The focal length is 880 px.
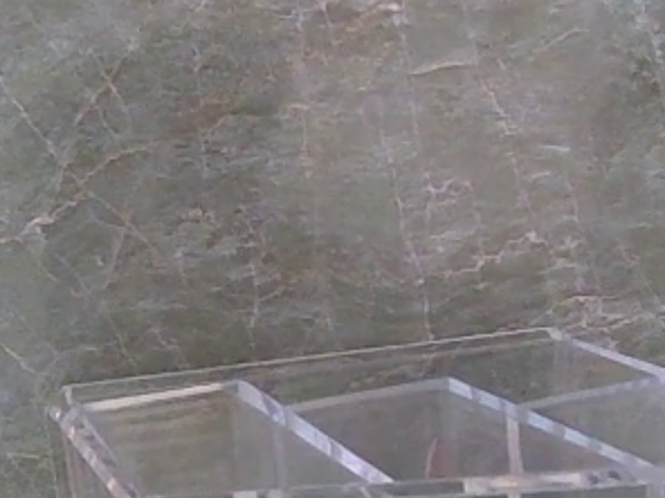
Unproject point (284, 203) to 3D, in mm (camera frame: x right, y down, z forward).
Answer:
(-8, -8, 154)

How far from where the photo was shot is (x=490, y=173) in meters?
0.159

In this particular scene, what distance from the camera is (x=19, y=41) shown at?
0.470ft

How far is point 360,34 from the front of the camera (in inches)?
5.97

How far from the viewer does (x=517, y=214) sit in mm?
161

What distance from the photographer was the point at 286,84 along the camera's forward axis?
15.1cm

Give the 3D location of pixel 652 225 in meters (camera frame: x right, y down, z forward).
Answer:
(0.060, -0.004, 0.166)

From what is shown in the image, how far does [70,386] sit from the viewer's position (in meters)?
0.154

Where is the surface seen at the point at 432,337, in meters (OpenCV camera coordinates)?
(0.018, 0.016, 0.163)

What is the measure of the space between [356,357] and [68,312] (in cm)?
5.2

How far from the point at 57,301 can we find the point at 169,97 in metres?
0.040

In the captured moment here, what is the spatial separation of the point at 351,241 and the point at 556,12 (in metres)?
0.054

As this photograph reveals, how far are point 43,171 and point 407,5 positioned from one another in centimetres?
6.8

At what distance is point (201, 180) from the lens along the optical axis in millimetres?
152

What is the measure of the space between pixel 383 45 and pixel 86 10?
0.050 m

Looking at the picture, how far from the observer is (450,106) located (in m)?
0.156

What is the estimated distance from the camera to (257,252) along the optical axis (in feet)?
0.509

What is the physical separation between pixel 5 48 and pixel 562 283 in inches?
4.19
